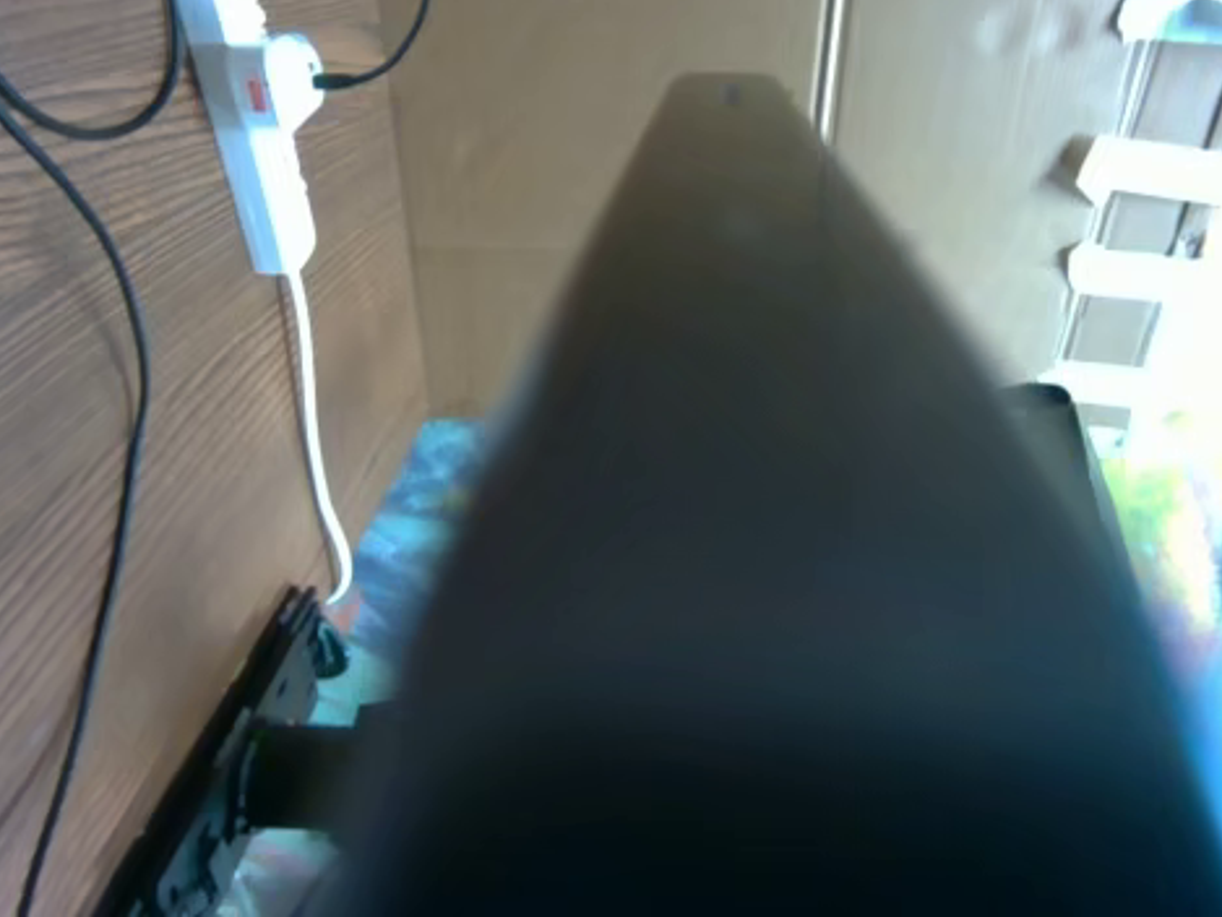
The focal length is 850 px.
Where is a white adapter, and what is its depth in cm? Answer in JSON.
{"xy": [254, 69], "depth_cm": 48.4}
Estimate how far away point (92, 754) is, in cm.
42.1
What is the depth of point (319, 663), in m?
0.637
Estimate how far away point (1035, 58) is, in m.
0.808
